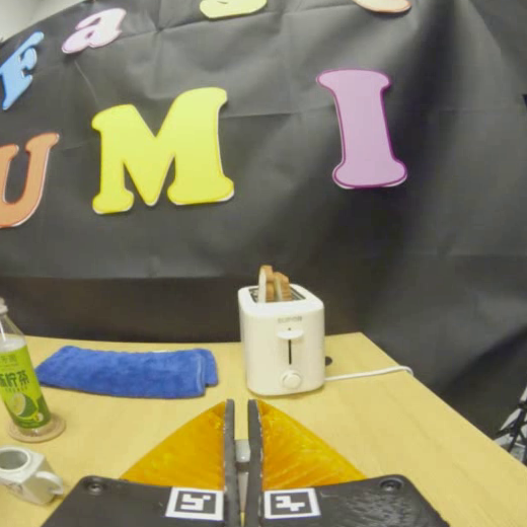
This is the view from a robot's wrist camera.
Mirror the photo across its vertical centre line. From the bottle at (x=35, y=426), which way is the white toaster at (x=284, y=327) now, left or right?
a. left b. right
a
Stitching this image onto the left end of a panorama, would the blue towel at (x=171, y=375) sit nearer the stitch line than the far edge?
a. no b. yes
a
If the bottle at (x=35, y=426) tows the white toaster at (x=284, y=327) behind it, which way is the pair heading in the image, right or left?
a. right b. left
b
Someone sharing the camera's viewpoint is told to glance toward the blue towel at (x=171, y=375). With 12 o'clock straight ahead, should they glance nearer 3 o'clock or 9 o'clock?
a. 9 o'clock b. 3 o'clock
a
